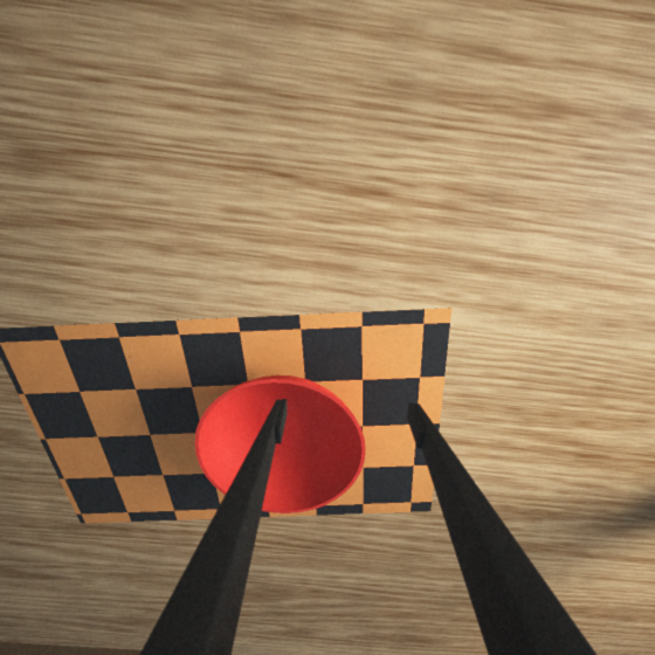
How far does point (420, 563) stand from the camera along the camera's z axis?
1.226 feet

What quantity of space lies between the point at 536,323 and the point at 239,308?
250mm

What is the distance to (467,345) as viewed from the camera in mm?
268

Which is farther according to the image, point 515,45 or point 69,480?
point 69,480

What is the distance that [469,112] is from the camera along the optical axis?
0.206 meters

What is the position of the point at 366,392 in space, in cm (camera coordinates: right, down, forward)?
(3.6, 6.0, 28.5)

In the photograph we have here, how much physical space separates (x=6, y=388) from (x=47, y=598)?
0.321 meters

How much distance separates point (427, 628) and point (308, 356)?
445mm

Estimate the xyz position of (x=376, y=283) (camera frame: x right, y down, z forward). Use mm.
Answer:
(39, -35, 248)

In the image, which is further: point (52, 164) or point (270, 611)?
point (270, 611)

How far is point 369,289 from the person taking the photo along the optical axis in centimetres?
25.0

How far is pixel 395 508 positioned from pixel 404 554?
8.0 cm

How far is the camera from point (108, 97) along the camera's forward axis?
0.665 ft

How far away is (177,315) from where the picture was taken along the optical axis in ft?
0.846

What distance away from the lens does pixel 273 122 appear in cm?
20.8

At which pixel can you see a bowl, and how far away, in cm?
(304, 452), 30.2 cm

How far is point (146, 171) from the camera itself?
21.9 cm

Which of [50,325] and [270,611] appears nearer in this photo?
[50,325]
